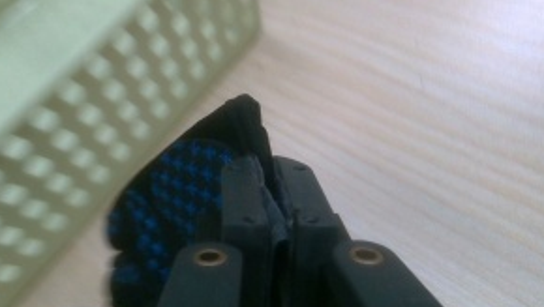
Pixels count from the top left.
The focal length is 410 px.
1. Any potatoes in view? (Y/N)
N
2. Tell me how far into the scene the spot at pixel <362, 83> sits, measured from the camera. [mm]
roughly 215 mm
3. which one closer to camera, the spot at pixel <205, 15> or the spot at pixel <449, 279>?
the spot at pixel <449, 279>
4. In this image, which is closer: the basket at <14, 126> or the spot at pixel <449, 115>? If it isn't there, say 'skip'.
the basket at <14, 126>
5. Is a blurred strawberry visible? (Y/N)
N
